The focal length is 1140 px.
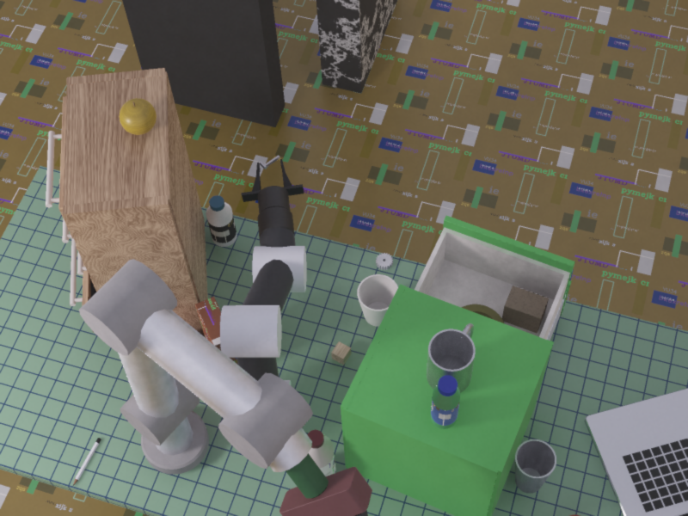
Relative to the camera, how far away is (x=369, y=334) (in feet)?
7.45

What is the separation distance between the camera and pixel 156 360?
5.364 feet

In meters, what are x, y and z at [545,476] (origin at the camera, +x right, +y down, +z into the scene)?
(0.354, 0.384, 1.997)

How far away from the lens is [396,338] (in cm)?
194.1

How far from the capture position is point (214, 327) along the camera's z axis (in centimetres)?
210.9

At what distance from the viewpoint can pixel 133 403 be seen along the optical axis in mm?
1967

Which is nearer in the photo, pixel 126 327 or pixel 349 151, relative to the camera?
pixel 126 327

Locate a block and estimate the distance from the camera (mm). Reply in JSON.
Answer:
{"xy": [340, 353], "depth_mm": 2222}

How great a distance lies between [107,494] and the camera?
6.959 ft

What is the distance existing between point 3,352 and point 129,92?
2.103 ft

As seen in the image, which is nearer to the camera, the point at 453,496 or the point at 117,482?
the point at 453,496

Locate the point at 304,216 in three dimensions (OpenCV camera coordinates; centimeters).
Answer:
(-11.0, -11.7, 320.0)

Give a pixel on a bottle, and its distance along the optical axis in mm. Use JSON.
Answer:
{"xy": [445, 402], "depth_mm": 1771}

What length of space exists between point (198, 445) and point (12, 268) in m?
0.59

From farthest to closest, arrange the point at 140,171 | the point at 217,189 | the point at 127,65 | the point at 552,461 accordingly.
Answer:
the point at 127,65 > the point at 217,189 > the point at 552,461 > the point at 140,171

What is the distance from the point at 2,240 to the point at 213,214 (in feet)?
1.57

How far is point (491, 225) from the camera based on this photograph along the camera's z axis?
10.386 feet

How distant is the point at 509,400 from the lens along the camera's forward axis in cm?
187.7

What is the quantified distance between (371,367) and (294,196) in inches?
54.37
